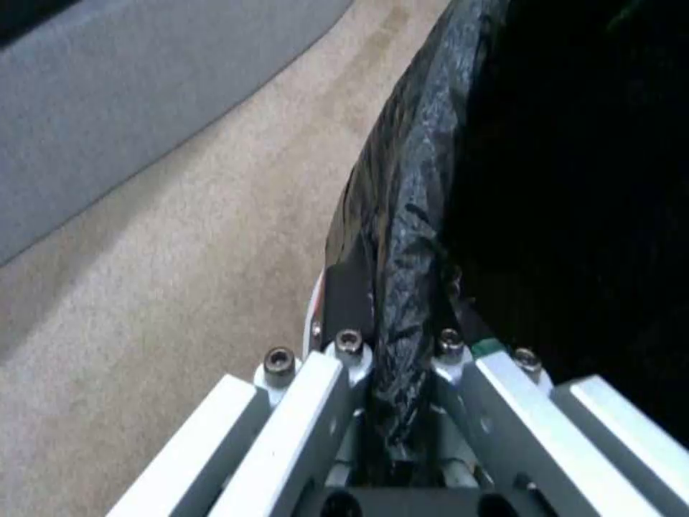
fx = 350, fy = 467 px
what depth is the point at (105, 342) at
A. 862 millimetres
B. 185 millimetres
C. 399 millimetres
C
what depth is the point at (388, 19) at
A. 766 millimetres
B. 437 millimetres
A
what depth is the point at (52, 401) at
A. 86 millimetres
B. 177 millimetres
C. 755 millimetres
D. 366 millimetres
D
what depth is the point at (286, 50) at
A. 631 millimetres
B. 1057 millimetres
A
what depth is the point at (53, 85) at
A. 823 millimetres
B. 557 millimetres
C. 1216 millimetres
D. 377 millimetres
D
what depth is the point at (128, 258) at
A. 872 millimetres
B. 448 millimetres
B
